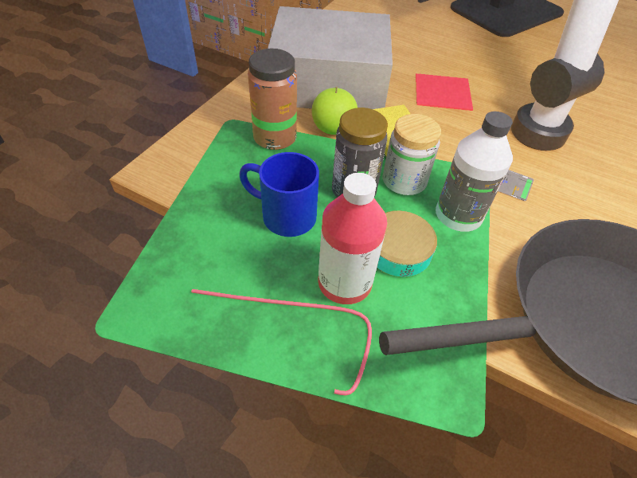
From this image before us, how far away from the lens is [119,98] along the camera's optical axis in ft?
5.890

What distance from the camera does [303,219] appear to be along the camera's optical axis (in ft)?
1.874

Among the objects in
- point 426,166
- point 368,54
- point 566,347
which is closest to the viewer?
point 566,347

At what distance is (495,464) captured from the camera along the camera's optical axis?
1.005 metres

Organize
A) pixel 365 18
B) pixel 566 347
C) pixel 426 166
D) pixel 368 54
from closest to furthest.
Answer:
pixel 566 347 → pixel 426 166 → pixel 368 54 → pixel 365 18

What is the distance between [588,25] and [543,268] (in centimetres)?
32.3

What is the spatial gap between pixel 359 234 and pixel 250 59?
0.320 m

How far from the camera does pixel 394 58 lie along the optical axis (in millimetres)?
881

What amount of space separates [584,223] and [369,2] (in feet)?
2.379

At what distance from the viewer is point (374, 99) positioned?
2.446 ft

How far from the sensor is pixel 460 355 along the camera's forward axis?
495mm

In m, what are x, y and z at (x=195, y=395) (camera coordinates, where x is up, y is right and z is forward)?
(-0.371, -0.292, 1.074)

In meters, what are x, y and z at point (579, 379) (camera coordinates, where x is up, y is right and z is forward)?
(-0.144, 0.267, 0.464)

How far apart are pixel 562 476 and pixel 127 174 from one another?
3.523ft

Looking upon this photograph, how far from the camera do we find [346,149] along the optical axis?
1.824ft

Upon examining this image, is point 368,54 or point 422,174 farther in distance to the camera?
point 368,54

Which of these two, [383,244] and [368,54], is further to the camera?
[368,54]

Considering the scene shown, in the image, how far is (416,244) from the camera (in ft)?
1.790

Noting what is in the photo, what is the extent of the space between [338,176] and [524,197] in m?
0.275

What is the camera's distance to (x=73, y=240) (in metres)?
1.345

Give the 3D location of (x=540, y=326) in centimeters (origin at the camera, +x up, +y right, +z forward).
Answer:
(-10.0, 25.4, 51.9)

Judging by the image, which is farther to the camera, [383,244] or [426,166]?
[426,166]

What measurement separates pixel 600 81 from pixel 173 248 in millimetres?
647
